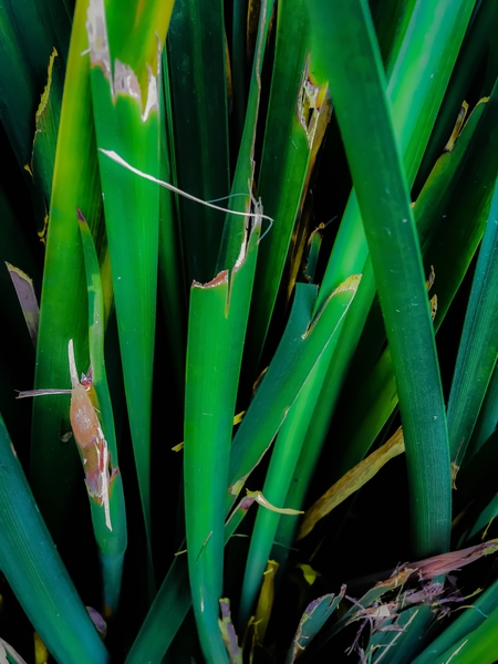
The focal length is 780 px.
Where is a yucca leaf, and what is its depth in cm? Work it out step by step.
Pixel: (106, 419)
Endpoints: (83, 220), (113, 612)
Apparent size = sqrt((113 - 83)^2 + (612 - 220)^2) = 393 px
Real size: about 25.5 cm
Distance = focal length * real size / apparent size = 780 * 25.5 / 393 = 50.6 cm
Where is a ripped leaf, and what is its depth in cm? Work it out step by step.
Pixel: (214, 428)
Endpoints: (207, 661), (257, 206)
Apparent size = sqrt((257 - 207)^2 + (661 - 206)^2) = 458 px
Real size: about 28.1 cm
Distance = focal length * real size / apparent size = 780 * 28.1 / 458 = 47.9 cm
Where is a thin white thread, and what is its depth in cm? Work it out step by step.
Pixel: (180, 192)
Endpoints: (101, 152), (269, 229)
Apparent size = sqrt((269 - 101)^2 + (229 - 152)^2) = 185 px
Real size: about 9.5 cm
Distance = focal length * real size / apparent size = 780 * 9.5 / 185 = 40.1 cm
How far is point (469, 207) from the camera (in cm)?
56.5
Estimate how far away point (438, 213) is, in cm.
58.4
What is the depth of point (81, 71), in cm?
40.0
